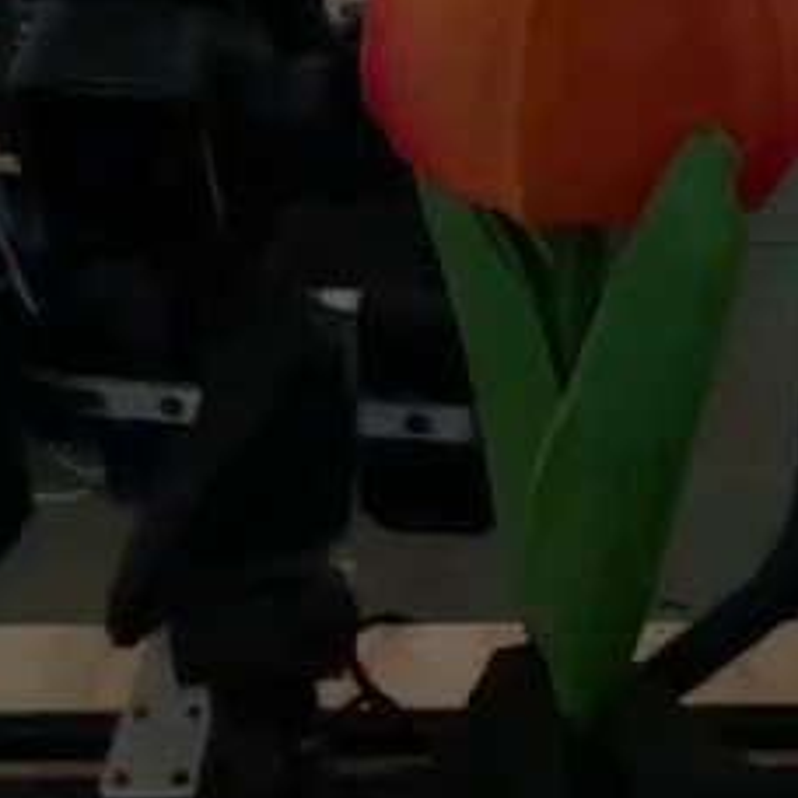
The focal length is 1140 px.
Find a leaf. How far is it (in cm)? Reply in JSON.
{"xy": [628, 418], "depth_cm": 8.7}
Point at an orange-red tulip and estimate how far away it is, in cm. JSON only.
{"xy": [596, 5], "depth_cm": 8.0}
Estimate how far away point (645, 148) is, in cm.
8.3
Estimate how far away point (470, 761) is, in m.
0.082
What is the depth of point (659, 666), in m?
0.586
